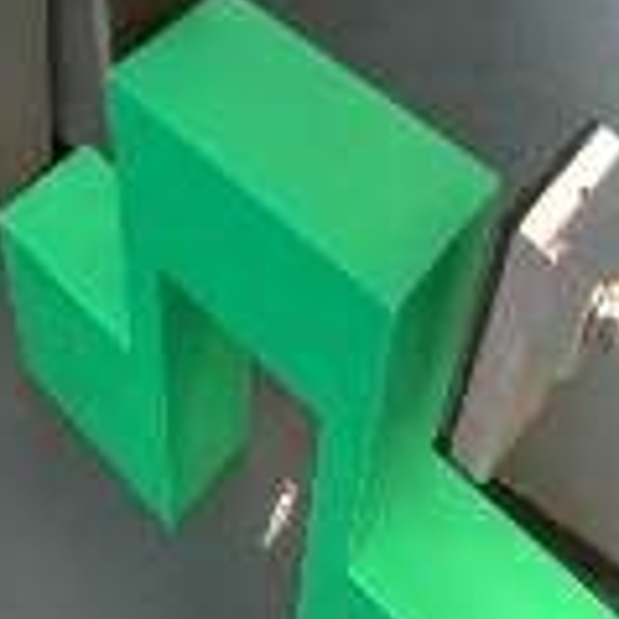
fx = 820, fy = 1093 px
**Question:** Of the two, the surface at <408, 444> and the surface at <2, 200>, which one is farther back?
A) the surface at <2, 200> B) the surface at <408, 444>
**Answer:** A

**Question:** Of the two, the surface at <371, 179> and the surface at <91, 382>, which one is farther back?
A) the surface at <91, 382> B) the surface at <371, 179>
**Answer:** A

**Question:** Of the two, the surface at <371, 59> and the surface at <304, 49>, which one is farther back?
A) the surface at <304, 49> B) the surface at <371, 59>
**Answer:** B

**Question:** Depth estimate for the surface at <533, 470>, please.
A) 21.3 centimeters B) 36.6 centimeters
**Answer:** A

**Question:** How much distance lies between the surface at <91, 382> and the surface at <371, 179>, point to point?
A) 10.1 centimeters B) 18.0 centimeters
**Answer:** A

